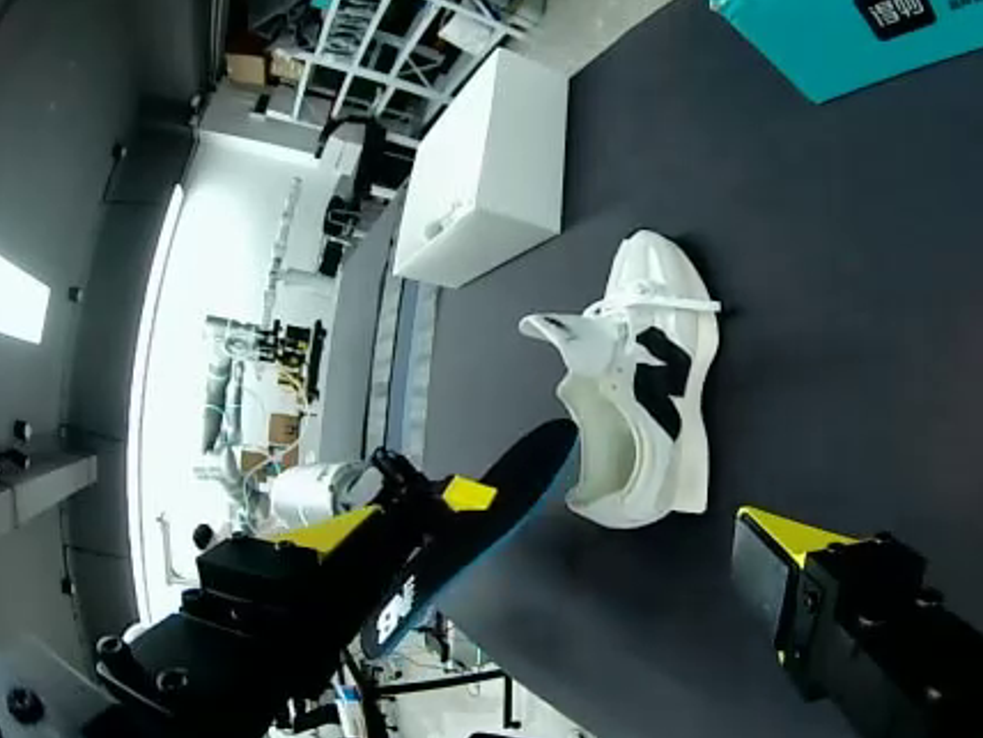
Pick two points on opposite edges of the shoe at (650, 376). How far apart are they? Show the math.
Actual size ~ 14.5 cm
Endpoints: (561, 401), (714, 359)
Size in the image = sqrt((714 - 561)**2 + (401 - 359)**2) = 159 px
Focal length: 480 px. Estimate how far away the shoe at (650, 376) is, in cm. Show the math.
Depth = focal length * actual size / size in the image = 480 * 14.5 / 159 = 43.8 cm
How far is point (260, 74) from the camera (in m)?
3.567
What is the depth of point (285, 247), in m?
3.630
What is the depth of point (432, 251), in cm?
77.6
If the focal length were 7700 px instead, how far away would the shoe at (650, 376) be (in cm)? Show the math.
Depth = focal length * actual size / size in the image = 7700 * 14.5 / 159 = 702.2 cm
